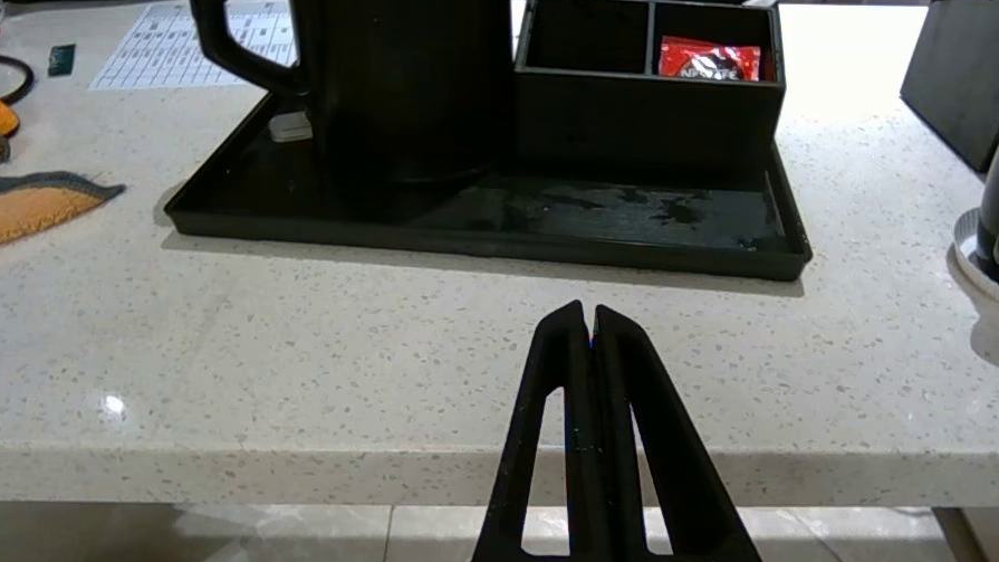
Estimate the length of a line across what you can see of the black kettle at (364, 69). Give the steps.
Actual span ≈ 17.1 cm
Opposite edges: (227, 69), (511, 69)
Apparent span = 511 − 227 = 284 px
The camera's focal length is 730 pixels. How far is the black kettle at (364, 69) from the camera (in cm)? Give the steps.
Depth = focal length × actual span / apparent span = 730 × 17.1 / 284 = 44.0 cm
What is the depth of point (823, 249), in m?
0.42
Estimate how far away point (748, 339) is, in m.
0.36
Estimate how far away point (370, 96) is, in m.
0.43
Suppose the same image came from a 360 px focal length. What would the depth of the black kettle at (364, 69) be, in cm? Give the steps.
Depth = focal length × actual span / apparent span = 360 × 17.1 / 284 = 21.7 cm
